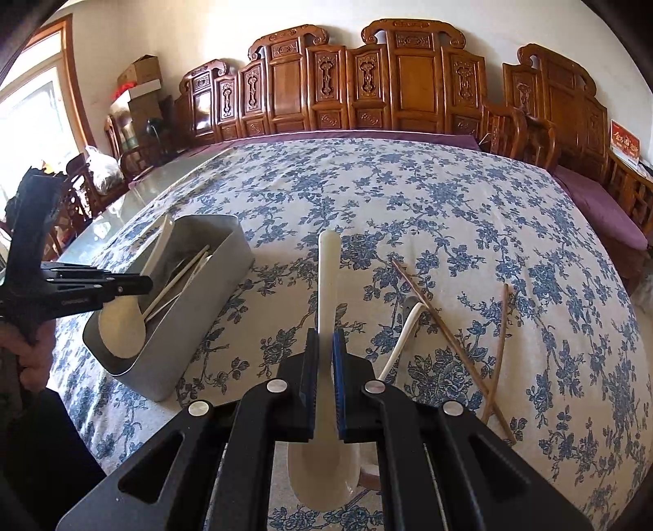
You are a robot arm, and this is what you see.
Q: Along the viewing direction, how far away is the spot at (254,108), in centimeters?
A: About 125.8 centimeters.
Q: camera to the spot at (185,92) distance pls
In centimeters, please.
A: About 132.1 centimeters.
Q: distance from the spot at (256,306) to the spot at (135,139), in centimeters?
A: About 204.0 centimeters.
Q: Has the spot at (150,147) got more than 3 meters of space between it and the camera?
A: No.
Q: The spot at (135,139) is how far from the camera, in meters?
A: About 1.294 meters.
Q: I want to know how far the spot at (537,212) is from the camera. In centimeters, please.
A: About 29.9 centimeters.
